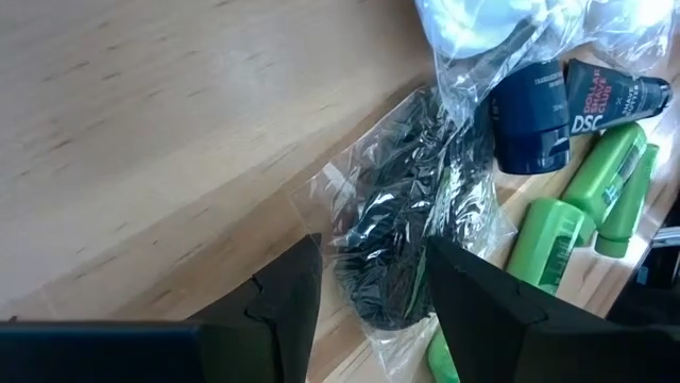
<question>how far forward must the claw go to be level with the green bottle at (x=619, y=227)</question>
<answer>158 millimeters</answer>
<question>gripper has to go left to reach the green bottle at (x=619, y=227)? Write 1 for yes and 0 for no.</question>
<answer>0</answer>
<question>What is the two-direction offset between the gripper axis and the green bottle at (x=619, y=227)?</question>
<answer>right: 217 millimeters, then down: 65 millimeters</answer>
